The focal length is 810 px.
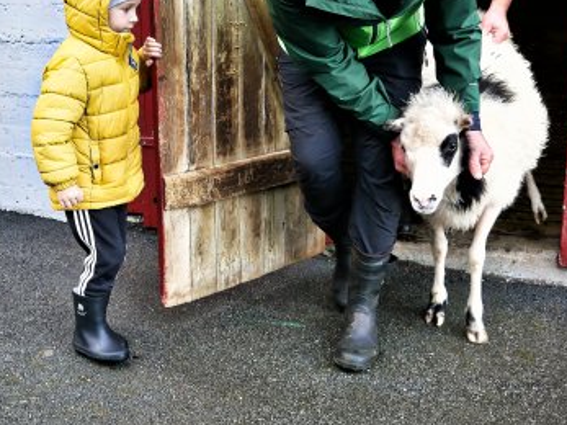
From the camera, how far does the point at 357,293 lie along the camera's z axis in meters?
3.49

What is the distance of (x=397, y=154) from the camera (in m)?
3.24

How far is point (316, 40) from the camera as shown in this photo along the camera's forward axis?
2979 mm

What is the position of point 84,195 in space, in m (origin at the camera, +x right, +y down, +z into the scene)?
(-0.76, -0.06, 3.06)

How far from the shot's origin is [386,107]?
3250mm

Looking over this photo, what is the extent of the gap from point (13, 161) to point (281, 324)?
2.20 m

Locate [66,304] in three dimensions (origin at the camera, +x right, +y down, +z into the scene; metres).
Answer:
(-1.05, 0.45, 3.85)

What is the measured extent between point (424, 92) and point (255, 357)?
1278mm

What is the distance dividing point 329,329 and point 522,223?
187cm

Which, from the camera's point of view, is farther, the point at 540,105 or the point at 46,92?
the point at 540,105

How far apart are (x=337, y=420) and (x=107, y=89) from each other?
4.88ft

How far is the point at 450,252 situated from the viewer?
4608mm

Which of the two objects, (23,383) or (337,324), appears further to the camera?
(337,324)

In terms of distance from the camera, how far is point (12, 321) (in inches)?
145

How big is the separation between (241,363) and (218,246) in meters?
0.62

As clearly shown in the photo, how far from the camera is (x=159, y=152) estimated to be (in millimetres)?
3422

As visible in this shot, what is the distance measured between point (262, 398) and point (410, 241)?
1.90m

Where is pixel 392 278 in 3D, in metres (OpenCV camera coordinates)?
(0.55, 0.34, 4.26)

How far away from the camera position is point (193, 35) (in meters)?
3.44

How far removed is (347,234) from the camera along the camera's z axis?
3.78 meters
